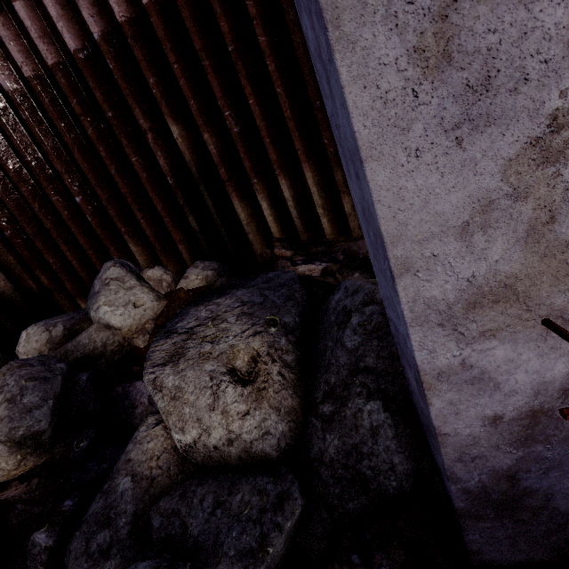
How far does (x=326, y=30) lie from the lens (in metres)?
0.81

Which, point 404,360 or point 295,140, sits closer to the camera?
point 404,360

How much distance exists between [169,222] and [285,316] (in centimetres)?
391

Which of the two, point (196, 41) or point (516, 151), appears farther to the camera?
point (196, 41)

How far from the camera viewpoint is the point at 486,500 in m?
1.56

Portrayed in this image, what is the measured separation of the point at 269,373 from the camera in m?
2.70

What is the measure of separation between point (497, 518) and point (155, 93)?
264 inches

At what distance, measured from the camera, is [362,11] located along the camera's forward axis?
789 mm

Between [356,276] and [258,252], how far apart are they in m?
2.40

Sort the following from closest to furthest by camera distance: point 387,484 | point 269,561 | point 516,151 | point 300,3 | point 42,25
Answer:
point 516,151
point 300,3
point 269,561
point 387,484
point 42,25

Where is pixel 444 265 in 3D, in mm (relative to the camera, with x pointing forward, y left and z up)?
(1058, -597, 71)

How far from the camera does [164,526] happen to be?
2160 millimetres

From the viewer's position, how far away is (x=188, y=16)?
450 cm

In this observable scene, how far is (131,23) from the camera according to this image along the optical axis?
4633 mm

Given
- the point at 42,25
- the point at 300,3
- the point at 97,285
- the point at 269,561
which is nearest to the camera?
the point at 300,3

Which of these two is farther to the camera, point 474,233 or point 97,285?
point 97,285

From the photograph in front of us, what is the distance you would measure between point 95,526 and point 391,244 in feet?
10.0

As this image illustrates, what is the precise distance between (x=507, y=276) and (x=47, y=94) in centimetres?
735

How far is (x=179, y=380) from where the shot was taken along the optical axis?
7.97ft

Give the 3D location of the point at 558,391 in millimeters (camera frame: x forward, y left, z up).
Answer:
(1245, -1200, -469)

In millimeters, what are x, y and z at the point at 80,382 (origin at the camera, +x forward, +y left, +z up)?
(3602, 2583, -1244)

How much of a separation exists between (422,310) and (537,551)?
6.19 feet

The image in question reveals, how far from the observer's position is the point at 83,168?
555 cm
